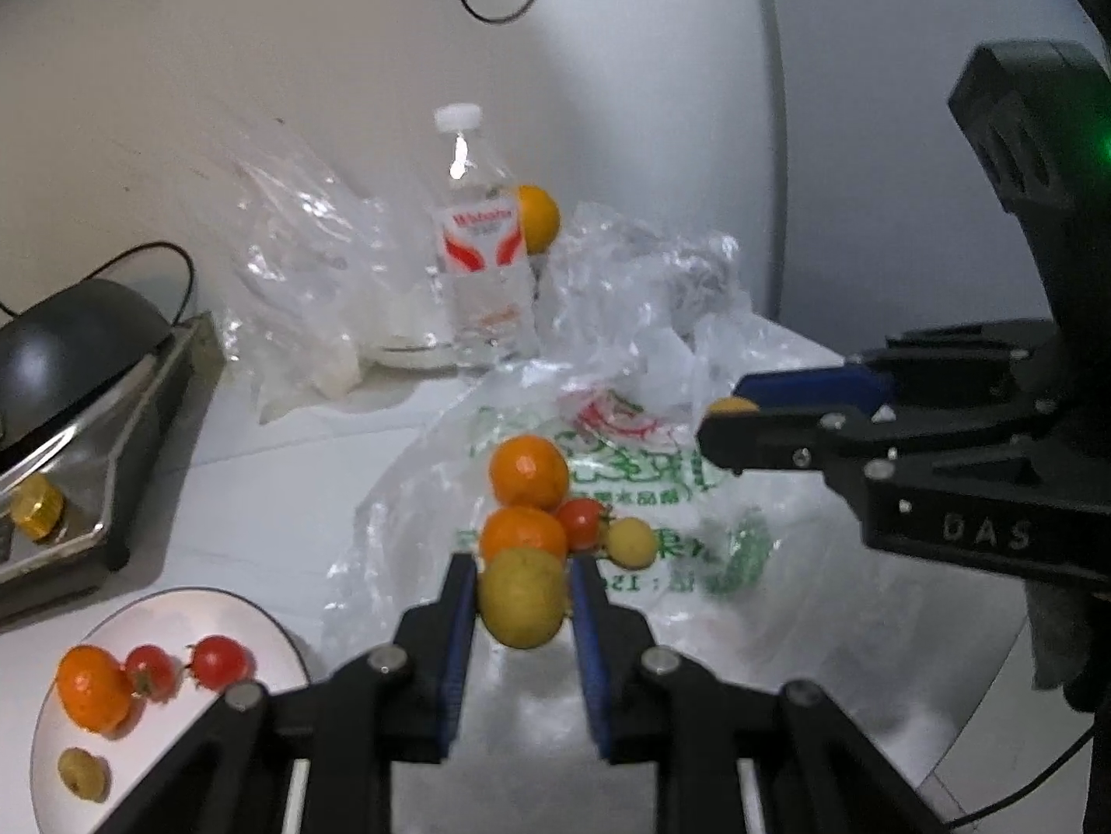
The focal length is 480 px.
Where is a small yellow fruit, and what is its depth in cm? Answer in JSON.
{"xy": [525, 582], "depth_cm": 11.1}
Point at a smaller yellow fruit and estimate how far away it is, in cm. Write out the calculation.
Position in the image: (629, 540)
Endpoints: (604, 543), (657, 543)
Apparent size = 657 - 604 = 53 px
True size ~ 2.6 cm
Distance = focal length * true size / apparent size = 480 * 2.6 / 53 = 23.5 cm
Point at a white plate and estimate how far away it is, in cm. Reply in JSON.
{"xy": [175, 617], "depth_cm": 18.5}
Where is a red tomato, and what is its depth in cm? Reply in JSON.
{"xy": [218, 660], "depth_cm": 16.3}
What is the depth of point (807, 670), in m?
0.161
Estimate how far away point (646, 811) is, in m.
0.128
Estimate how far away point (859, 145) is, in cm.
37.4
